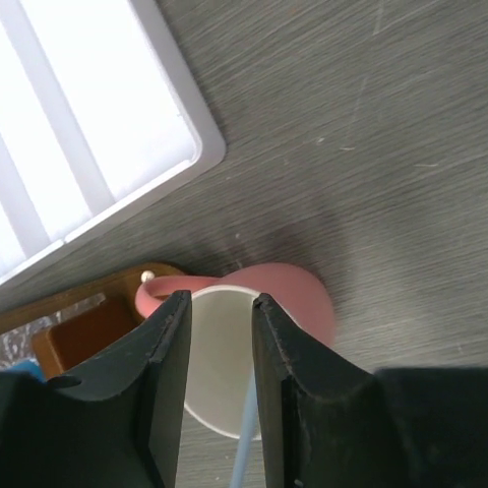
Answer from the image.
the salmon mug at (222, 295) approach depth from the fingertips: 5 centimetres
